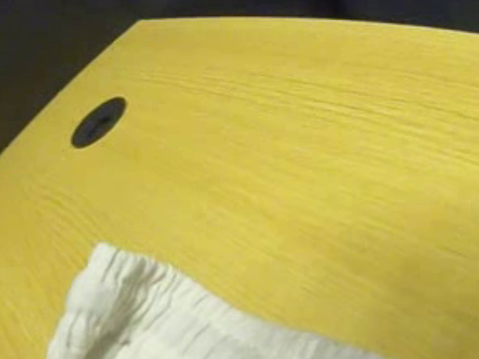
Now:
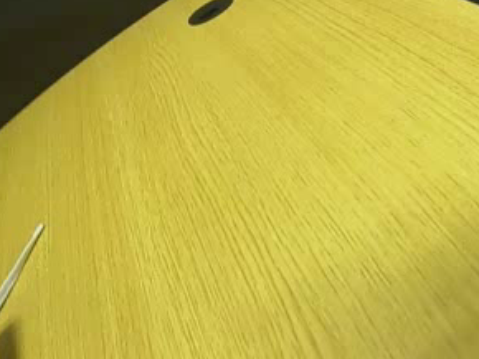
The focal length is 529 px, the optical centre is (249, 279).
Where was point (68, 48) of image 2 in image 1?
out of view
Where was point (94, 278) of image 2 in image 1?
out of view
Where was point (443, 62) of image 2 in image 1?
out of view
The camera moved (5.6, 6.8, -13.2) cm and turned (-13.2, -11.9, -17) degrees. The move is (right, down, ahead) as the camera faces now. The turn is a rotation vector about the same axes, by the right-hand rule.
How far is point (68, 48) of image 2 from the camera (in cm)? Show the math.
Match in image 1: out of view, so can't triangulate
Depth ~ 57.7 cm
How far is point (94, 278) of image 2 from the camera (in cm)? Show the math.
Match in image 1: out of view, so can't triangulate
Depth ~ 32.7 cm
